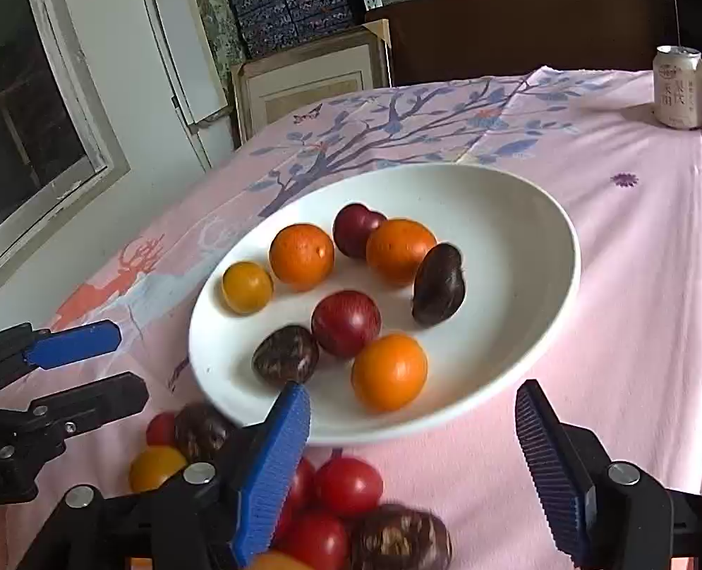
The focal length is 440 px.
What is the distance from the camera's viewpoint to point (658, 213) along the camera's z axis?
26.9 centimetres

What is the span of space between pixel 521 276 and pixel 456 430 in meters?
0.108

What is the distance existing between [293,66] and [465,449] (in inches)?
57.98

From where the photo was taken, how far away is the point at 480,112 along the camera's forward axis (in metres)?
0.530

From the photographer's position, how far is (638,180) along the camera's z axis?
1.013ft

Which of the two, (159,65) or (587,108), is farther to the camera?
(159,65)

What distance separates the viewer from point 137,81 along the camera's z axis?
4.153 feet

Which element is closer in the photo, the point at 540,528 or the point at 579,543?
the point at 579,543

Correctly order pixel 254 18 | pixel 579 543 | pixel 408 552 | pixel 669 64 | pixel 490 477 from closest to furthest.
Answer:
pixel 579 543, pixel 408 552, pixel 490 477, pixel 669 64, pixel 254 18

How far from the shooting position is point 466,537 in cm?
15.7

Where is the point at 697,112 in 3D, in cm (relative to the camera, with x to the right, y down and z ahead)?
(37.4, -19.4, 33.8)

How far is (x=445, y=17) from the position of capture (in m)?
1.102

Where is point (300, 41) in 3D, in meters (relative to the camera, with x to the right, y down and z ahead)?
(-0.216, -0.907, 1.453)

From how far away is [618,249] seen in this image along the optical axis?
25.6 cm

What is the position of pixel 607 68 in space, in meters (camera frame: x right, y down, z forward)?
(0.683, -0.605, 0.934)

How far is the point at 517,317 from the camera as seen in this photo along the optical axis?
228mm

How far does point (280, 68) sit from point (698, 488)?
62.69 inches

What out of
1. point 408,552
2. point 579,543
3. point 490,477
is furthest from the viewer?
point 490,477

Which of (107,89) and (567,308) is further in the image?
(107,89)

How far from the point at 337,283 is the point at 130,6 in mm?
1497

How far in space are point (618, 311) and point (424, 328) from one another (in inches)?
4.61

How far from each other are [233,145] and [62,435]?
169.3 cm

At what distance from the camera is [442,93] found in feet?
2.045
